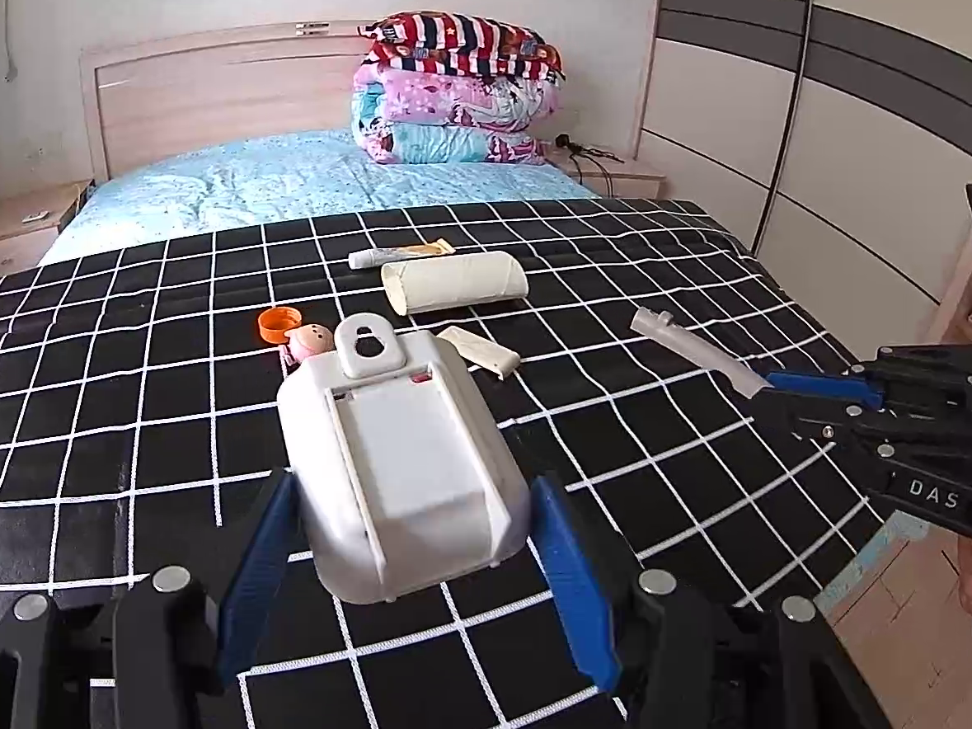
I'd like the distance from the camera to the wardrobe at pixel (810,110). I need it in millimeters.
Looks like 1238 millimeters.
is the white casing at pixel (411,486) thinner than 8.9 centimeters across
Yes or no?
Yes.
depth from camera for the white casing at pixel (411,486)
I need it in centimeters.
10.6 centimeters or so.
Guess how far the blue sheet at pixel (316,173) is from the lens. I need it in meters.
It's roughly 1.407 meters from the lens.
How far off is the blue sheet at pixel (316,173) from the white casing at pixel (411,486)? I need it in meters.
About 1.448 meters, straight-line.
